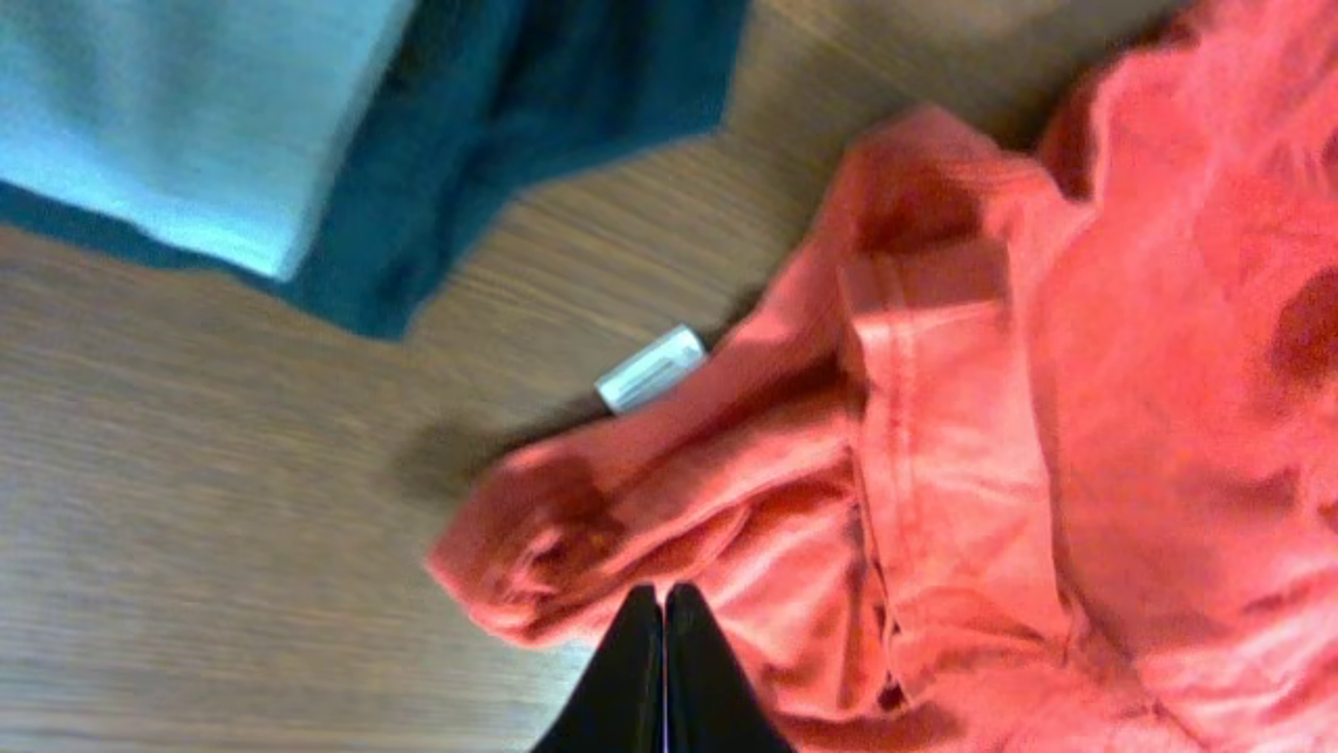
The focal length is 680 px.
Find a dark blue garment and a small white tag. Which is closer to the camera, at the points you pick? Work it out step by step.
Dark blue garment: at (536, 86), depth ≈ 15.2 cm
Small white tag: at (642, 377), depth ≈ 20.8 cm
Compare the depths: 15.2 < 20.8
Answer: dark blue garment
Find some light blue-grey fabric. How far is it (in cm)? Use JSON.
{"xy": [182, 103], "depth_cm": 9.7}
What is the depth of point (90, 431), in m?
0.165
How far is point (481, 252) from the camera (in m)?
0.183
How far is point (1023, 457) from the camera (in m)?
0.205
